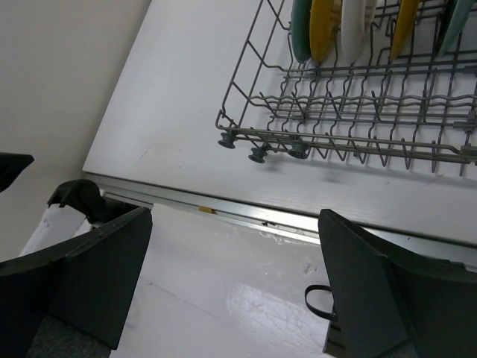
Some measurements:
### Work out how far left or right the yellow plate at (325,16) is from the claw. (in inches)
5 right

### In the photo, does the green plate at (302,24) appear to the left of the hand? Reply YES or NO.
NO.

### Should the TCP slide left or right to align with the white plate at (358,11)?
right

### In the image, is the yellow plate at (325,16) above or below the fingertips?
Above.

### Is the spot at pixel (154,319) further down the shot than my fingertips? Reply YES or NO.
YES.

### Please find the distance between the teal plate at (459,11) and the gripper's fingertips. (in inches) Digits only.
15

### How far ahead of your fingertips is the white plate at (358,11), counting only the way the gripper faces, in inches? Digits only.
13

